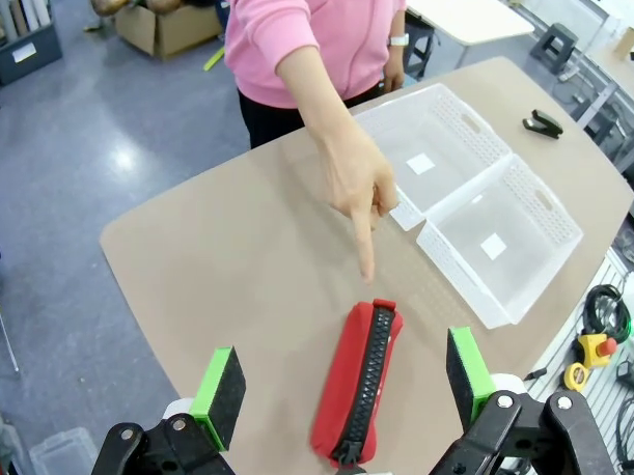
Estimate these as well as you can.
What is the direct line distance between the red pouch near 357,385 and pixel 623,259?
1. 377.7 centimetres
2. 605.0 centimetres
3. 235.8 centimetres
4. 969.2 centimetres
3.

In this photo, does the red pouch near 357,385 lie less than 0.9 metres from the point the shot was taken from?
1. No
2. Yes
2.

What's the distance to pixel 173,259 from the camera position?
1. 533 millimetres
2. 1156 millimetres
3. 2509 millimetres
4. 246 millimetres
1.

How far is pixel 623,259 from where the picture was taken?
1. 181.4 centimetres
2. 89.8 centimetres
1.

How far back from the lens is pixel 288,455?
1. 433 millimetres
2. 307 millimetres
1.

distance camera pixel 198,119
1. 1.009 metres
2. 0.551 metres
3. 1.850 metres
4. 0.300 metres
3.

